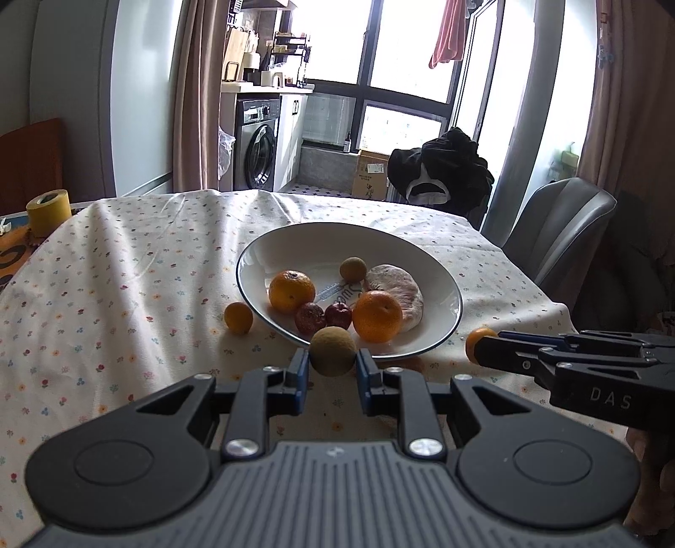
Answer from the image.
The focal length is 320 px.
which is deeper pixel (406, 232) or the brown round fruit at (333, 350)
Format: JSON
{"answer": "pixel (406, 232)"}
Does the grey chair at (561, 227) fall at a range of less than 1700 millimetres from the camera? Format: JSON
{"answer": true}
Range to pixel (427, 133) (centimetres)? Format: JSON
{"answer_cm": 256.5}
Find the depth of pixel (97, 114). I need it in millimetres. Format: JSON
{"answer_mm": 640}
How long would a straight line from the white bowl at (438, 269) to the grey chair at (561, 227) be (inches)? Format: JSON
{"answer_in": 38.6}
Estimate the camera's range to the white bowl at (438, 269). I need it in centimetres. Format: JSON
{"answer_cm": 32.0}
